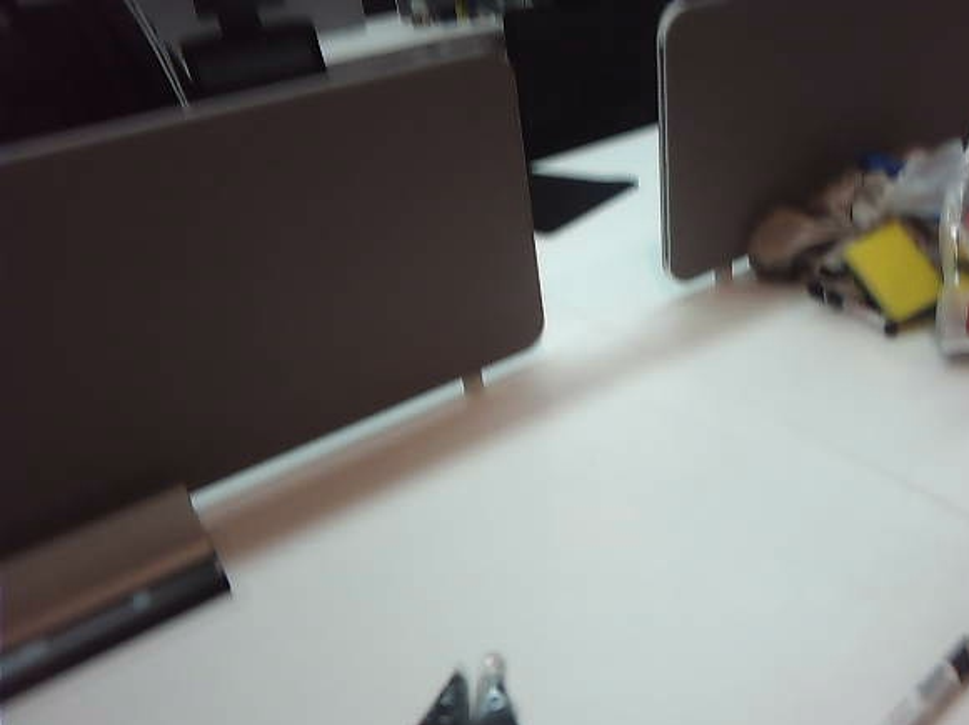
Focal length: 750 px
Prompt: The yellow sponge width?
Response: 7.7 centimetres

Prompt: In the real world, how long is the yellow sponge?
Response: 10.9 centimetres

Prompt: Distance of the yellow sponge from the lens?
Response: 88.7 centimetres

